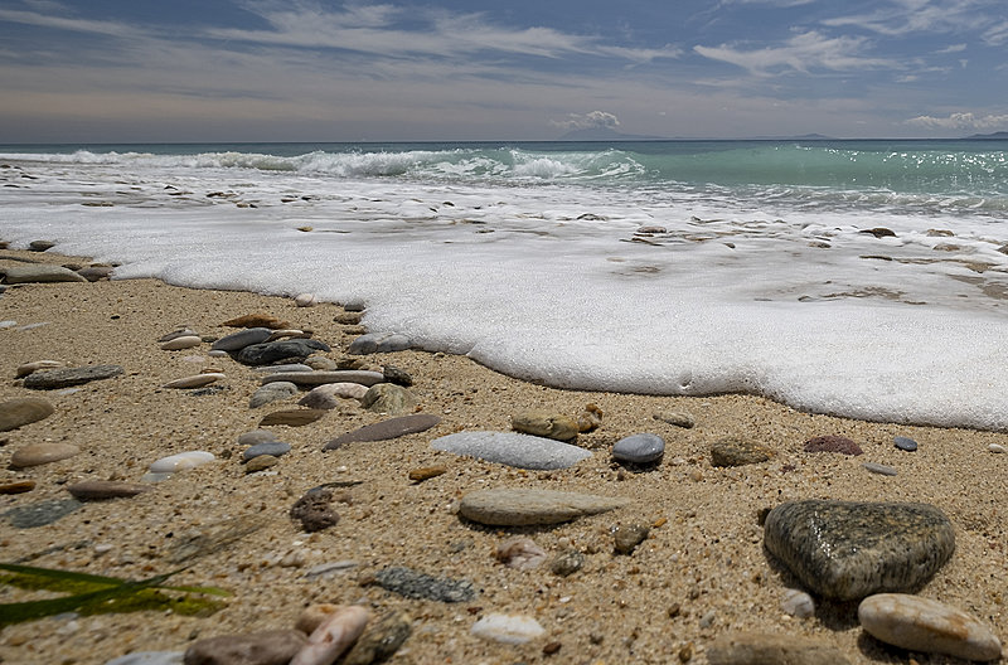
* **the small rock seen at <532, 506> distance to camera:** 45.5 cm
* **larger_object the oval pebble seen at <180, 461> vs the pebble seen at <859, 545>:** the pebble
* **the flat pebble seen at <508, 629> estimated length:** 3.2 cm
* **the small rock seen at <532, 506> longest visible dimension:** 9.2 cm
